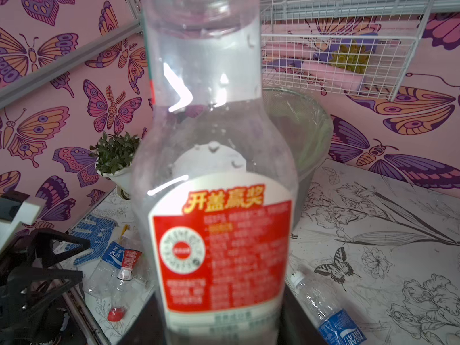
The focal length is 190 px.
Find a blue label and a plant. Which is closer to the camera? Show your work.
Blue label: at (339, 331), depth ≈ 33.6 cm
Plant: at (113, 151), depth ≈ 58.6 cm
Comparison: 33.6 < 58.6
Answer: blue label
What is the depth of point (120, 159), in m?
0.576
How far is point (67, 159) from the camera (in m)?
0.667
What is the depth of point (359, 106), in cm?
48.7
